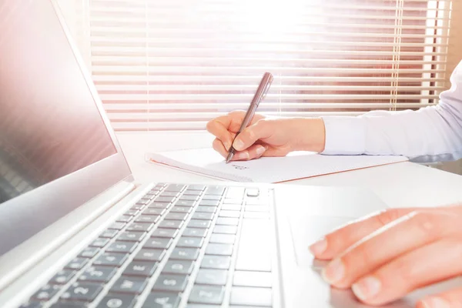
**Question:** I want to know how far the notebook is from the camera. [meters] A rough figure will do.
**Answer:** Roughly 0.78 meters

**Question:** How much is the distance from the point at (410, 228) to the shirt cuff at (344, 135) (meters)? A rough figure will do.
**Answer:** Roughly 0.38 meters

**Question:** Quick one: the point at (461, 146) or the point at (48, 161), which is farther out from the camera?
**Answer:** The point at (461, 146)

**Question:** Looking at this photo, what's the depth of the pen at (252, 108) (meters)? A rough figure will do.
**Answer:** Roughly 0.84 meters

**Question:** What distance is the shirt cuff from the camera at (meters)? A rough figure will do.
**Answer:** Roughly 0.86 meters

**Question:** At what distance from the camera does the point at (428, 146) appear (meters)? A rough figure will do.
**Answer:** Roughly 0.90 meters

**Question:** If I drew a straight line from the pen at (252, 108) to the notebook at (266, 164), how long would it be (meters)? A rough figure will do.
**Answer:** Roughly 0.10 meters

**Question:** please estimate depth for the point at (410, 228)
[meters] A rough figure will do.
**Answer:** Roughly 0.48 meters

